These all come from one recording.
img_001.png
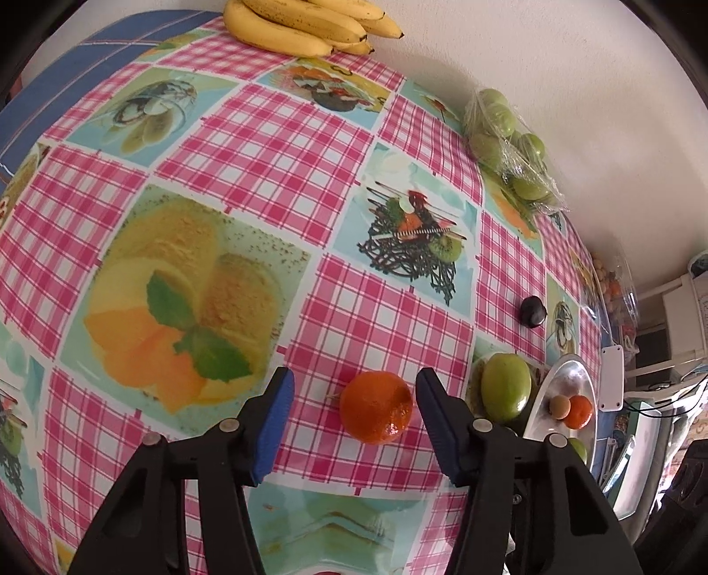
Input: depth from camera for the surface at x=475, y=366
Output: 18.2 cm
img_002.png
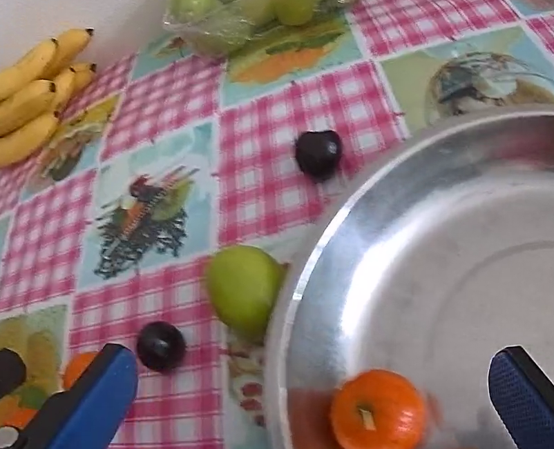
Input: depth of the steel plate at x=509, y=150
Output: 18.7 cm
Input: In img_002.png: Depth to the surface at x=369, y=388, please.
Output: 14.8 cm
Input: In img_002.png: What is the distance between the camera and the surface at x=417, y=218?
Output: 20.1 cm
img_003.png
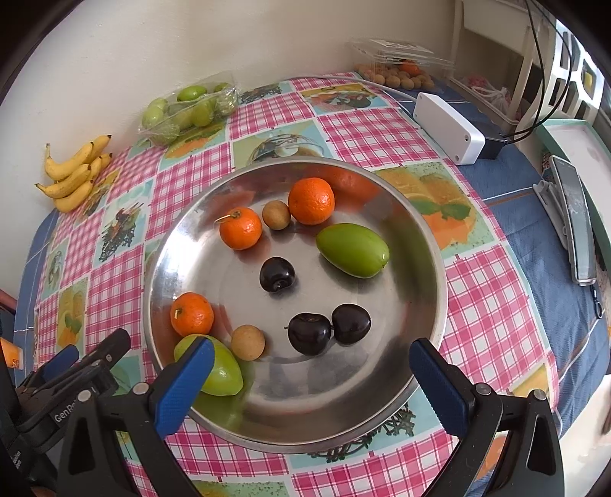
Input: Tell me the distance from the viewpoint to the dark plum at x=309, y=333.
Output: 14.4 cm
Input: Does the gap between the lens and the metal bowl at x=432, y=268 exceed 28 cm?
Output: nope
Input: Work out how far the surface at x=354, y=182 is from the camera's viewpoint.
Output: 19.1 cm
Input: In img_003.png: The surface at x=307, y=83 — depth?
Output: 33.9 cm
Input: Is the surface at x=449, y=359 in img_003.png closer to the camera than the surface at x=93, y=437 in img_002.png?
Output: nope
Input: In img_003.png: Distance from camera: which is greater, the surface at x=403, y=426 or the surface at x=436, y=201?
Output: the surface at x=436, y=201
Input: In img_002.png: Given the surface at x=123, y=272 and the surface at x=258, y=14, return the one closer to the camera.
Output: the surface at x=123, y=272
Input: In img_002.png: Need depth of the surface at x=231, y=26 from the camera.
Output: 33.4 cm
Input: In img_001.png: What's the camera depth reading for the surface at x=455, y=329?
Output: 18.3 cm
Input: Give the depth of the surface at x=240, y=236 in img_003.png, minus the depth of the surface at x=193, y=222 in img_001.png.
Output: 5.6 cm
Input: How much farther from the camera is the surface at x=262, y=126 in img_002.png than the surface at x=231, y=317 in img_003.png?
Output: 11.2 cm
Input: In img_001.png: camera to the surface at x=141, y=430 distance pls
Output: 9.0 cm
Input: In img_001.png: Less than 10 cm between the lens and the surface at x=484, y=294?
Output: nope
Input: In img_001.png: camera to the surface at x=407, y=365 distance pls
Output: 15.9 cm
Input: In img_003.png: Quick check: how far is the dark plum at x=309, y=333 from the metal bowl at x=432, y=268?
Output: 9.4 cm
